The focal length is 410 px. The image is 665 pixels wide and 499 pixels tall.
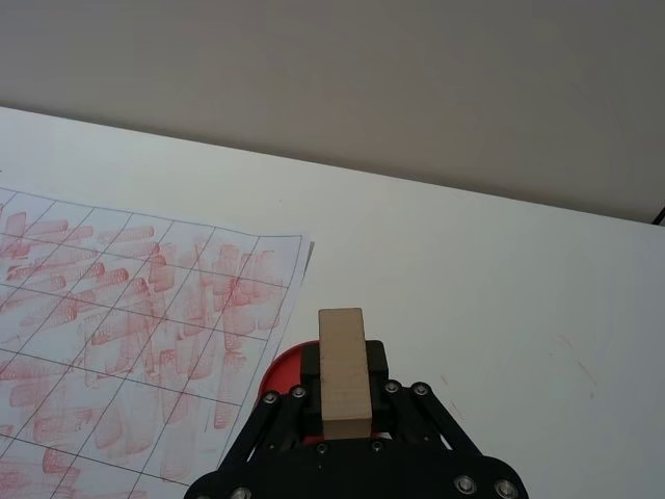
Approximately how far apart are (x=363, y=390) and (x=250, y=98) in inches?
10.30

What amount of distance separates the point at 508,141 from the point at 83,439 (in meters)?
0.309

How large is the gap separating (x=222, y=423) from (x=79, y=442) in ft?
0.229

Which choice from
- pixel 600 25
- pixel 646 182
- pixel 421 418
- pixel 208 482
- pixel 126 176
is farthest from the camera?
pixel 126 176

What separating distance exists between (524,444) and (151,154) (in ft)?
1.088

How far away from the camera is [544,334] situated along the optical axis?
0.234 metres

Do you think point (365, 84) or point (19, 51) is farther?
point (19, 51)

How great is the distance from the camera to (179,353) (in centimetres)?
23.1

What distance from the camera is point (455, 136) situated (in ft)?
0.959

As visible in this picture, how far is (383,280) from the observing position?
10.19 inches

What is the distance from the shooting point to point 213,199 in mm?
306

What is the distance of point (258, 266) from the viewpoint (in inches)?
10.51

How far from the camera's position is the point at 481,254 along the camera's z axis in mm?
269

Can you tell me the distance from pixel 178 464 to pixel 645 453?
0.741 ft

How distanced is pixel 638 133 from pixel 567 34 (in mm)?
78

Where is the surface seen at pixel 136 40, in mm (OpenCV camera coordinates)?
(-154, -165, 319)

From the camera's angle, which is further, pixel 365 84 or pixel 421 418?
pixel 365 84

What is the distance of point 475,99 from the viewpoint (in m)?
0.270

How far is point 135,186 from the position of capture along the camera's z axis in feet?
1.028

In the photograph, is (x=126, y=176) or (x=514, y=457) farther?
(x=126, y=176)

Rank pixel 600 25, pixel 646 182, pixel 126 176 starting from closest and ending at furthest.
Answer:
pixel 600 25
pixel 646 182
pixel 126 176

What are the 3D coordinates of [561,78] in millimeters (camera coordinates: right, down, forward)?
(138, -103, 243)

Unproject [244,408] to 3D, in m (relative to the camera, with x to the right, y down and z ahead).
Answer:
(-0.046, 0.083, 0.213)
